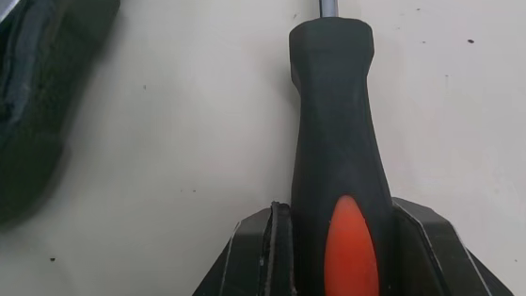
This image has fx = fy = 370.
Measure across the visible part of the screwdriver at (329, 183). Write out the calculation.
Physical span ≈ 2.2 cm
Opposite edges: (293, 185), (386, 181)
Span in pixels = sqrt((386 - 293)^2 + (185 - 181)^2) = 93 px
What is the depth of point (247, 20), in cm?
11.5
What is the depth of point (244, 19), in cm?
11.6
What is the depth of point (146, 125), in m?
0.11
